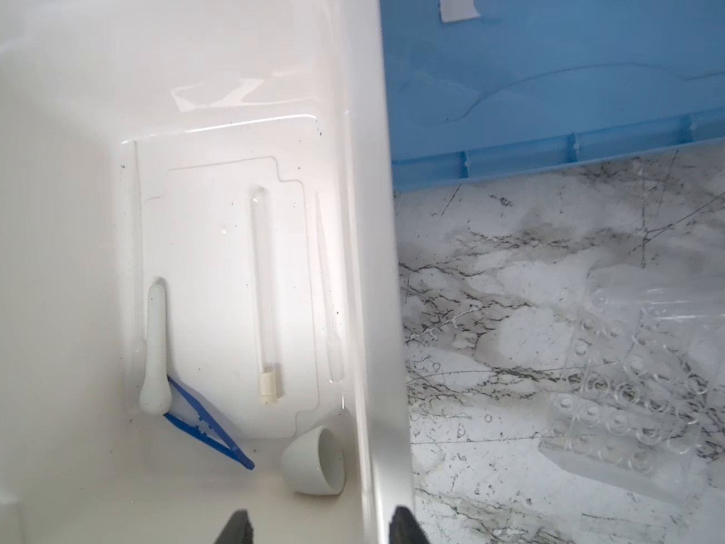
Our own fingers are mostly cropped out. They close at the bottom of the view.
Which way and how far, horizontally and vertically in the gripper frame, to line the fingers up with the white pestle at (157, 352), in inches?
Left by 5.0in, then down by 3.0in
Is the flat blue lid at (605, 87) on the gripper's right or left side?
Right
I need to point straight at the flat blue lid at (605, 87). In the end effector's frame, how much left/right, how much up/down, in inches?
Right by 8.3in, then up by 4.2in
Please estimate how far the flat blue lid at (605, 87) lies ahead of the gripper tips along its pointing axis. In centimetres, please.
24.4cm
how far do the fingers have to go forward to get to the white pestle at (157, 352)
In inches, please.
8.2in
